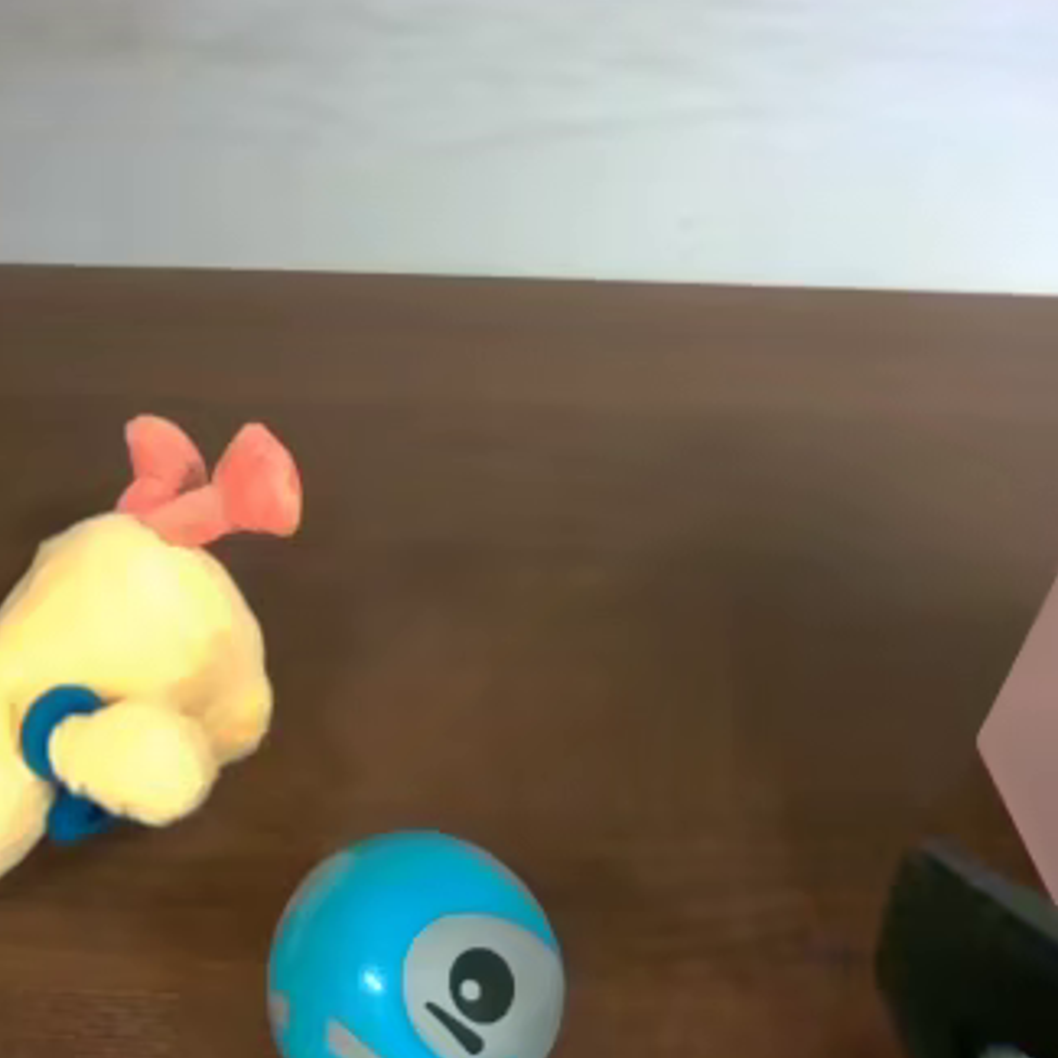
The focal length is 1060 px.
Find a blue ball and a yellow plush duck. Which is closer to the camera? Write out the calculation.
Blue ball: at (411, 942), depth ≈ 19.1 cm
Yellow plush duck: at (96, 717), depth ≈ 24.4 cm
Compare the depths: 19.1 < 24.4
Answer: blue ball
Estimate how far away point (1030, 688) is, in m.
0.29
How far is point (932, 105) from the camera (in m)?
0.54
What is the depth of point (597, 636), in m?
0.35
